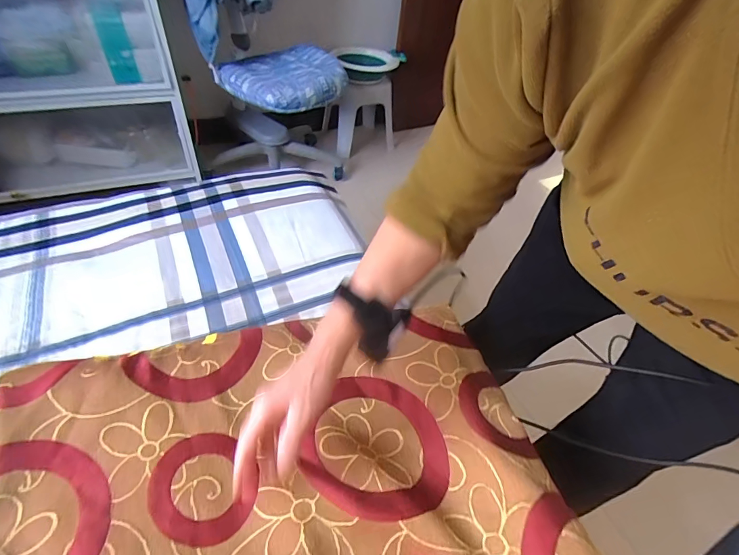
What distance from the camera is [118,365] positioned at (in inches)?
18.32

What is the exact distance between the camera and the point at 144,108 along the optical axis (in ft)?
4.58

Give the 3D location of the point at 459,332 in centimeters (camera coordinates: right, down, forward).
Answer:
(12.9, 7.9, 55.8)

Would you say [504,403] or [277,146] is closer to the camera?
[504,403]

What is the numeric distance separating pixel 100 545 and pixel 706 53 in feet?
1.83

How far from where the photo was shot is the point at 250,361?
20.02 inches

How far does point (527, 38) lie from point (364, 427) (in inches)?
17.10

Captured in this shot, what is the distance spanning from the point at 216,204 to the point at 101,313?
29.6cm

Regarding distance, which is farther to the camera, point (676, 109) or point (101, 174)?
point (101, 174)

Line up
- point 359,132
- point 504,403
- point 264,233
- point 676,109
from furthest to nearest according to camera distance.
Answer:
point 359,132 > point 264,233 > point 504,403 > point 676,109

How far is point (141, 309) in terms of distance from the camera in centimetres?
60.9

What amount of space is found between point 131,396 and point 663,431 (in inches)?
25.48

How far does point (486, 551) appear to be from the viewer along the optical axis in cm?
39.0

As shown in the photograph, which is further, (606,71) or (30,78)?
(30,78)

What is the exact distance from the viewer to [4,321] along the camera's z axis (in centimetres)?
57.7

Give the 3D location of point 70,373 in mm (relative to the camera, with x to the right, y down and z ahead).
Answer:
(-349, 111, 453)

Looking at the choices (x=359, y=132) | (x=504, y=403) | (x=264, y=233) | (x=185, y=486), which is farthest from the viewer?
(x=359, y=132)

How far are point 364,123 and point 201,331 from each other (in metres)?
1.62

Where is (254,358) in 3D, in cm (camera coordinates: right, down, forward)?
(-15.2, 10.6, 51.2)

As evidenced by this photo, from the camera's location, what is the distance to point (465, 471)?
0.43 metres

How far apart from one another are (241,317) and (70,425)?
24.3 centimetres

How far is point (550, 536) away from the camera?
0.37m

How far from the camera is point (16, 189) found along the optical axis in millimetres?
1473
